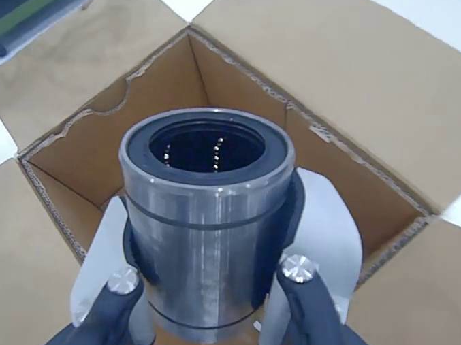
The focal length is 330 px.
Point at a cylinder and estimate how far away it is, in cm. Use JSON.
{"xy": [184, 209], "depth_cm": 8.5}
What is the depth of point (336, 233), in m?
0.093
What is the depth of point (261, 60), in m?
0.307
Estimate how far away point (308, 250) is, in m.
0.091
